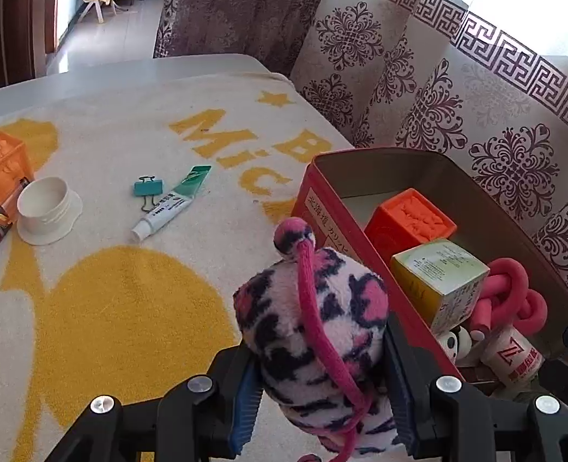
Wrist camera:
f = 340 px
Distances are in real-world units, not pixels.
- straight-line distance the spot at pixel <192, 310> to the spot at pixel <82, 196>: 15.1 cm
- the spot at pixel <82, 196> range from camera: 25.6 cm
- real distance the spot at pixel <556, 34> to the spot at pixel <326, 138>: 30.8 cm
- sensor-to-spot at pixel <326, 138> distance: 39.5 cm
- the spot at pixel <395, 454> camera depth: 16.3 cm
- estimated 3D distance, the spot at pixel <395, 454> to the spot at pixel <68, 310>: 22.7 cm
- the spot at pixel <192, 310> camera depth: 21.0 cm
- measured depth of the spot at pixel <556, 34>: 22.3 cm
